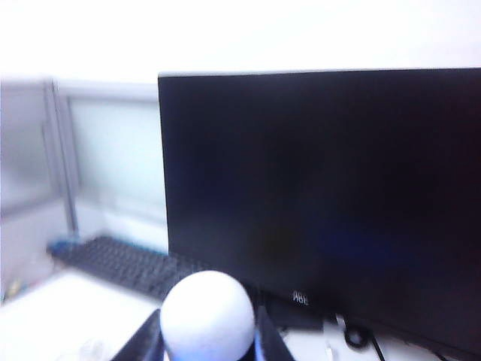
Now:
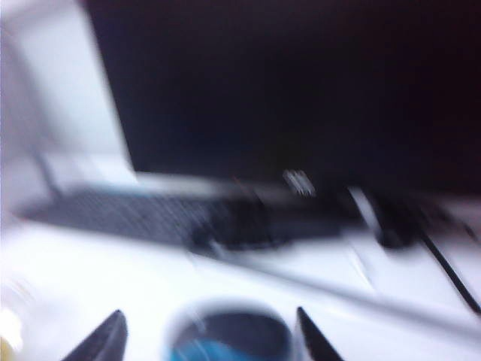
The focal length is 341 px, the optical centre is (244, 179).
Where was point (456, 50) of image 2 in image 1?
[406, 264]
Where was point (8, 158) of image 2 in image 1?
[46, 197]
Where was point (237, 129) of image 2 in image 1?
[266, 254]
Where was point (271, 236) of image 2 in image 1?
[275, 324]
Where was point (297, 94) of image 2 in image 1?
[312, 250]
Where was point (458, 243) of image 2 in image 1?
[396, 349]
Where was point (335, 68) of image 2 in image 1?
[338, 247]
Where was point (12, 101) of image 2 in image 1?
[57, 149]
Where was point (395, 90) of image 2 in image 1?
[371, 271]
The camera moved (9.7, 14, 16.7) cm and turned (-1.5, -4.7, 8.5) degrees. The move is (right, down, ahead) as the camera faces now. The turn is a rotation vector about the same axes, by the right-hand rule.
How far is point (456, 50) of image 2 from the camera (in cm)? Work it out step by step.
Match in image 1: (406, 264)
Lens distortion: small
With the camera's turn undone = (406, 264) rotated by (1.5, 4.7, -8.5) degrees = (451, 230)
Shift in y = 230 - 50 = 180 px
Pixels from centre = 230 - 179 = 51 px
Depth = (focal length * move down - pixels from centre * move ahead) / shift = (341 * 14 - 51 * 16.7) / 180 = (4774 - 851.7) / 180 = 3922.3 / 180 = 21.8 cm
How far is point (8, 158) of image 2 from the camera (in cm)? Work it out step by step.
Match in image 1: (46, 197)
Lens distortion: small
With the camera's turn undone = (46, 197) rotated by (1.5, 4.7, -8.5) degrees = (86, 213)
Shift in x = 86 - 8 = 78 px
Pixels from centre = 86 - 244 = -158 px
Depth = (focal length * move right - pixels from centre * move ahead) / shift = (341 * 9.7 - (-158) * 16.7) / 78 = (3307.7 - (-2638.6)) / 78 = 5946.3 / 78 = 76.2 cm
